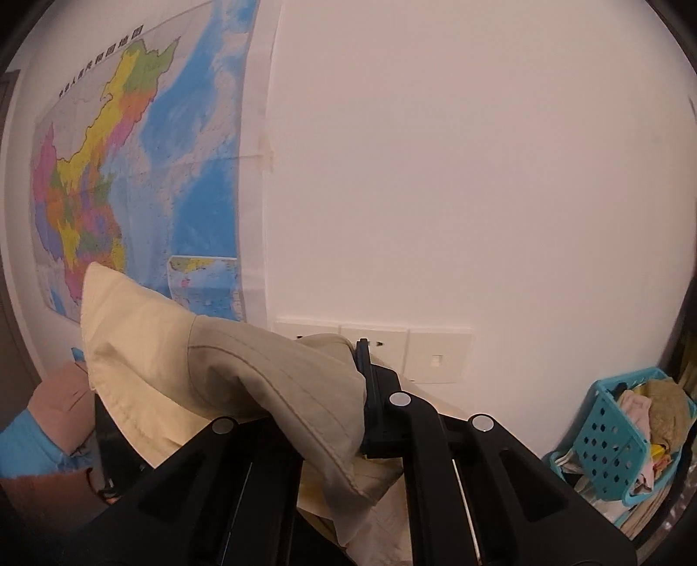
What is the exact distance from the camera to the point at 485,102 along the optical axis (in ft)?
0.69

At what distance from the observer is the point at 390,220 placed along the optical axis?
0.26 m

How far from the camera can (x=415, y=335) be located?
29.8 centimetres

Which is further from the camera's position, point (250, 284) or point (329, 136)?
point (250, 284)

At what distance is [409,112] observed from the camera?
225 mm

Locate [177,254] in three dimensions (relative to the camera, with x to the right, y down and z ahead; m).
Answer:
(-0.225, -0.033, 0.296)

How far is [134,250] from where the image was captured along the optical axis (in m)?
0.30

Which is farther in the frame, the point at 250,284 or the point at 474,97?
the point at 250,284

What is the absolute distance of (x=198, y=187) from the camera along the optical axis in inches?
10.45

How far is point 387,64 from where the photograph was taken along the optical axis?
0.678 feet

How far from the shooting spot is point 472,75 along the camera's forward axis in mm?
200

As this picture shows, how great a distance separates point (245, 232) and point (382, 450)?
0.27m

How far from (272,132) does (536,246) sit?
1.055 ft

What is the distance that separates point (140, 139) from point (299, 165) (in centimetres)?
24.7

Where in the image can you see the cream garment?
(245, 384)

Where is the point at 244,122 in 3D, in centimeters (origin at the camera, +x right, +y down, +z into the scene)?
(-11.5, -17.0, 23.8)

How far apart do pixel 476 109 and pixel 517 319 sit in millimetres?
253
